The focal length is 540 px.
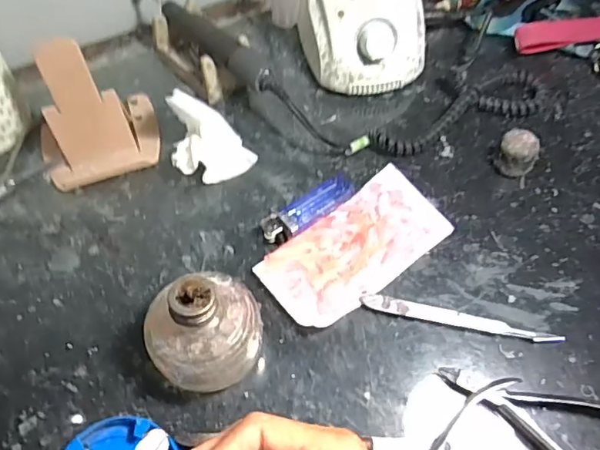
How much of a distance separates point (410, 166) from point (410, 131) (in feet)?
0.130

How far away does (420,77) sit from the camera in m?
0.505

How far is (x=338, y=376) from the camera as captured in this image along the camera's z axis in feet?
1.212

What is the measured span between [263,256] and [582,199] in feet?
0.851

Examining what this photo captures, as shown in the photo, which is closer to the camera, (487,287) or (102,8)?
(487,287)

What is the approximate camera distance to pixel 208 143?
1.456 ft

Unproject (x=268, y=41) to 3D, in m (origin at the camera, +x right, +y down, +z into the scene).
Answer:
(-0.032, -0.183, 0.538)

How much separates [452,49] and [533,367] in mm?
315

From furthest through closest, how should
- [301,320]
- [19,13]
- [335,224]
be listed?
[19,13] > [335,224] > [301,320]

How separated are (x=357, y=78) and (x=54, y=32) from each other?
0.996 feet

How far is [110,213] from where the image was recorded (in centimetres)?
44.3

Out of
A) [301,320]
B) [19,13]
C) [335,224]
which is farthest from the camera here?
[19,13]

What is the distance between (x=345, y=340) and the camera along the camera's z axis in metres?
0.382

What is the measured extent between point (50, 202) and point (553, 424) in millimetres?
411

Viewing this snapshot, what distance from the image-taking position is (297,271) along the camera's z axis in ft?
1.336

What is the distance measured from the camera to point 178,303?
0.319 meters

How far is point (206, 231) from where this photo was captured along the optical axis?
0.429m

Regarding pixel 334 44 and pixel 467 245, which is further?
pixel 334 44

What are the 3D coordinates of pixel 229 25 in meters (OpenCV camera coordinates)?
(-0.073, -0.207, 0.559)

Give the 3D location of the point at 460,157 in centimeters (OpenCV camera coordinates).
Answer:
(13.7, -5.8, 46.1)

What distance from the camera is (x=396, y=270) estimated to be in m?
0.406

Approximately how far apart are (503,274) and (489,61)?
0.229 meters

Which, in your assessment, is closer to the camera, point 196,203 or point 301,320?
point 301,320
